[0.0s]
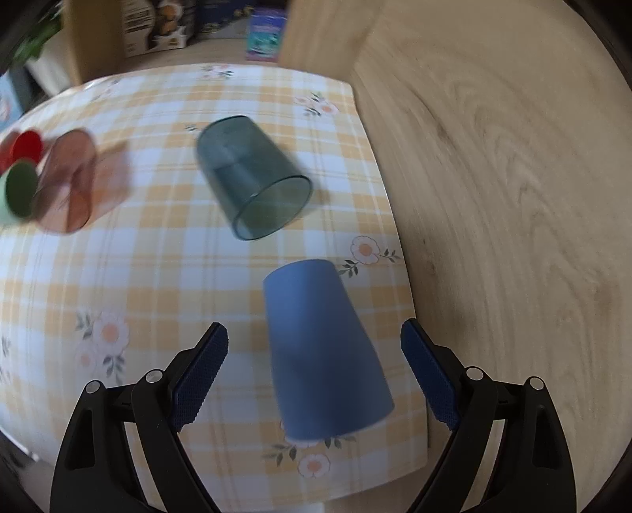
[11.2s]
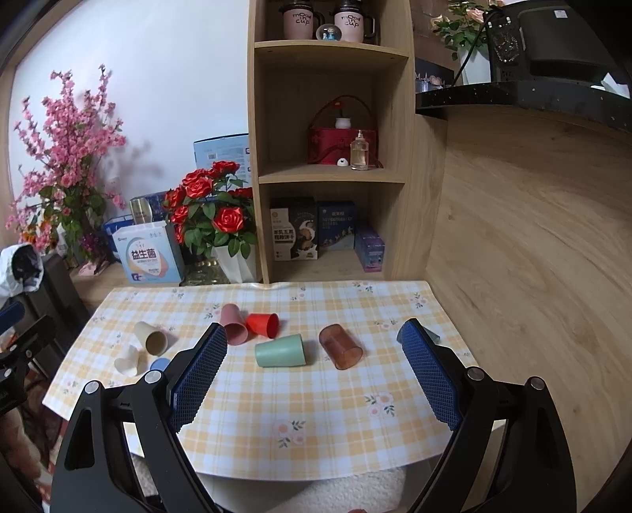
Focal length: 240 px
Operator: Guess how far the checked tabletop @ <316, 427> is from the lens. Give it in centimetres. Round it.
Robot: 39 cm
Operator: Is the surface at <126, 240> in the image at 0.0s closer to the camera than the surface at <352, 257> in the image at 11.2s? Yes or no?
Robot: yes
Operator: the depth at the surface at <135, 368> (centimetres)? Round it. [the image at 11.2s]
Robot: 44 cm
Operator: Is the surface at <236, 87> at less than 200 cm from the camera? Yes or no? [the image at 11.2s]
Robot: yes
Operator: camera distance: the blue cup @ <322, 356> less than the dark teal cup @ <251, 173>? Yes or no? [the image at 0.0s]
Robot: yes
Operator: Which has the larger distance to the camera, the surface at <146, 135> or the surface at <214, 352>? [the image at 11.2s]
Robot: the surface at <146, 135>
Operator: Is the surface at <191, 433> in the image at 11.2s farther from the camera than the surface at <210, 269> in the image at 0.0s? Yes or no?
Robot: yes
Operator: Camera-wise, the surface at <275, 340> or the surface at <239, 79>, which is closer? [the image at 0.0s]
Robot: the surface at <275, 340>
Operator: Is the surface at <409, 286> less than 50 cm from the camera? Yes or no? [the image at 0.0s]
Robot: yes
